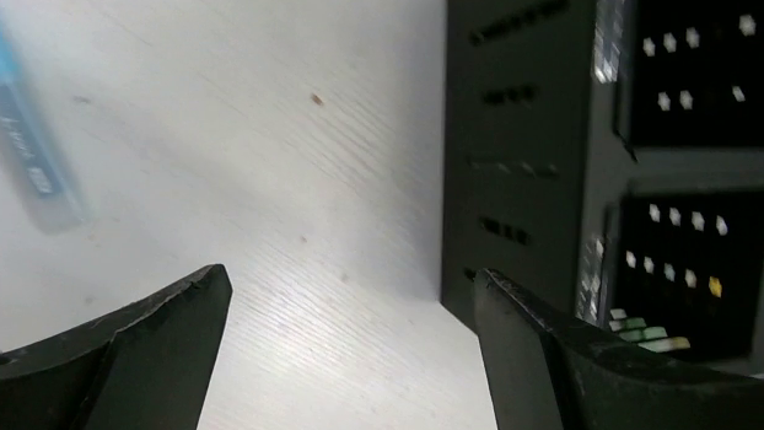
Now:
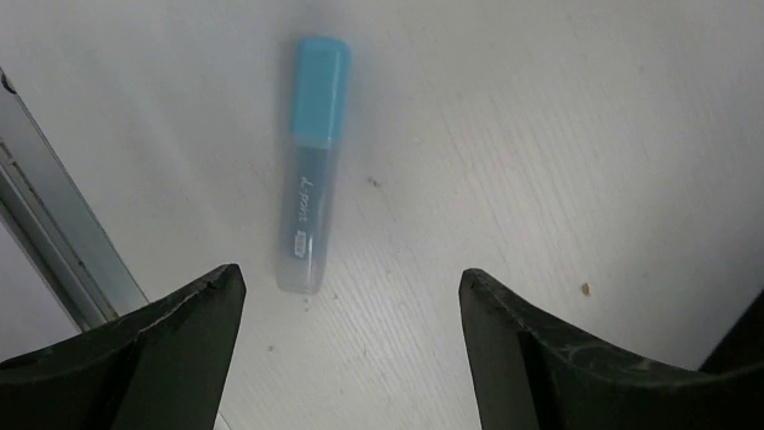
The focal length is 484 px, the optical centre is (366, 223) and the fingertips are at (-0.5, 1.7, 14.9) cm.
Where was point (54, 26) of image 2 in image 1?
out of view
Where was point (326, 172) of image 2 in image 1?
[21, 105]
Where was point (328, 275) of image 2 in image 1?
[97, 203]
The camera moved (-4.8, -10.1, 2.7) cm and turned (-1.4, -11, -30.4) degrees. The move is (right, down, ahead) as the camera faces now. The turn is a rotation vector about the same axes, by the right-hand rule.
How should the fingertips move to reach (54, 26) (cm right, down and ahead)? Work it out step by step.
Match in image 1: out of view, so can't triangulate
Depth by eye ≈ 22.0 cm
Right of the camera ≈ -14.4 cm
Down from the camera ≈ -9.1 cm
From the fingertips = (right, down, depth) - fingertips = (-14.4, -9.1, 22.0) - (-0.5, 1.7, 14.9) = (-13.9, -10.8, 7.1) cm
Would the fingertips close on that exact spot? no
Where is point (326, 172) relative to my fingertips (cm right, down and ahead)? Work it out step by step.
Match in image 1: (21, 105)
Lens distortion: small
Corrected for the turn = (21, 105) rotated by (1.4, 11, 30.4) degrees = (236, -19)
Parallax in y = -19 - 172 = -191 px
Pixels from centre = -19 - 223 = -242 px
Depth = (focal length × move down - pixels from centre × move ahead) / parallax = (484 × (-10.1) - (-242) × 2.7) / (-191) = (-4888.4 - (-653.4)) / (-191) = -4235 / (-191) = 22.2 cm
Right of the camera = (x - centre x) × depth / focal length = (326 - 366) × 22.2 / 484 = -1.8 cm
Down from the camera = (y - centre y) × depth / focal length = (172 - 223) × 22.2 / 484 = -2.3 cm
From the fingertips = (right, down, depth) - fingertips = (-1.8, -2.3, 22.2) - (-0.5, 1.7, 14.9) = (-1.3, -4.0, 7.3) cm
Would the fingertips close on that exact spot? no
